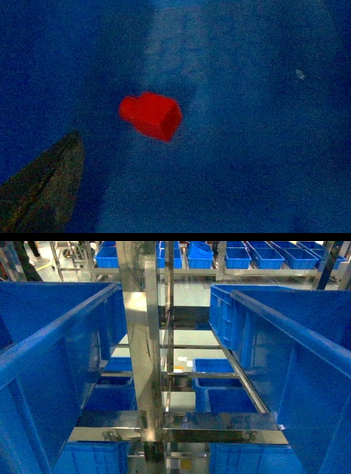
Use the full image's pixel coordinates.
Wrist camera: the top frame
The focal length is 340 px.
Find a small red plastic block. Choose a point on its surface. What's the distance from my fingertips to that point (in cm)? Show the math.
Where the fingertips would meet: pixel (222, 144), depth ≈ 10.1 cm
Small red plastic block: pixel (151, 116), depth ≈ 31.9 cm
Forward = object depth − fingertip depth = 31.9 − 10.1 = 21.8 cm
Right of the fingertips ≈ -4.7 cm
Down from the fingertips ≈ 2.2 cm
Distance = √(forward² + right² + down²) = √(21.8² + (-4.7)² + 2.2²) = 22.4 cm
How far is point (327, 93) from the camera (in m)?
0.353
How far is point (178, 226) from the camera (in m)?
0.278
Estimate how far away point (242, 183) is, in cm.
29.6
